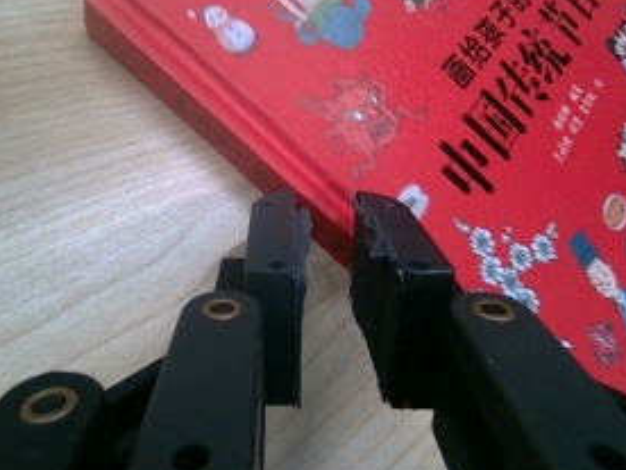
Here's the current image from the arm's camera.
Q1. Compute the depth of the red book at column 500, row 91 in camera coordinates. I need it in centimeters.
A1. 14.6 cm

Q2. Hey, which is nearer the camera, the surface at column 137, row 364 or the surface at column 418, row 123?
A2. The surface at column 137, row 364

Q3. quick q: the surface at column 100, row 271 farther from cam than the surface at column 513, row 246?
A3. No

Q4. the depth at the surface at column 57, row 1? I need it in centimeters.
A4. 11.0 cm

